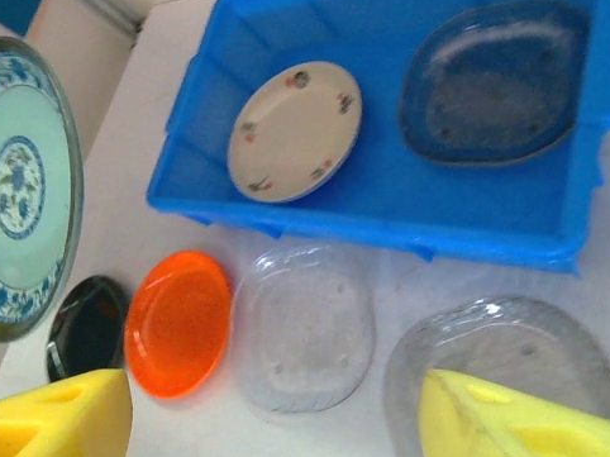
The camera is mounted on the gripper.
Side offset from my fingertips to the blue plastic bin near 360,10? Answer: Right 8.0 centimeters.
Side offset from my fingertips to the cream plate near 294,133? Answer: Right 2.0 centimeters.
Would moving the gripper 100 centimeters in its pointing direction leave it still before the blue plastic bin near 360,10? (yes/no) Answer: No.
How far away along the pointing direction is the cream plate near 294,133 from the gripper fingertips? Answer: 41.6 centimeters.
